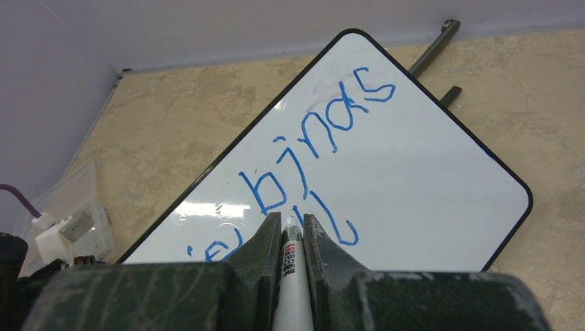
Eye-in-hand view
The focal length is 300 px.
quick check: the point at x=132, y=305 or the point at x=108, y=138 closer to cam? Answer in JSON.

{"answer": "point at x=132, y=305"}

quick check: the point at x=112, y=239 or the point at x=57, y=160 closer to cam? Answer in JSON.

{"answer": "point at x=112, y=239"}

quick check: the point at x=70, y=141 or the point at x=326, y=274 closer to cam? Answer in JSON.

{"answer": "point at x=326, y=274"}

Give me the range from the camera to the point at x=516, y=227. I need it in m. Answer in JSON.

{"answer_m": 0.336}

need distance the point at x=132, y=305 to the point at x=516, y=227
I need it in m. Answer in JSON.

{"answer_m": 0.407}

